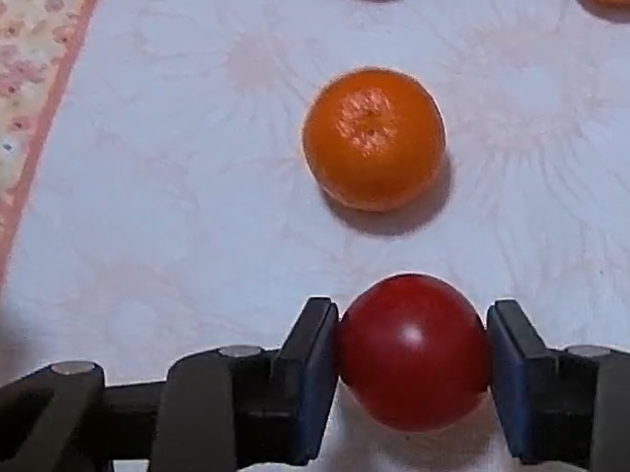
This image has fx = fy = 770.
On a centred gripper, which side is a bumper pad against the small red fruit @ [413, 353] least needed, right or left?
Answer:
left
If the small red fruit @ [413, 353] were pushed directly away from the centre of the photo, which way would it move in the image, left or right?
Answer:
right
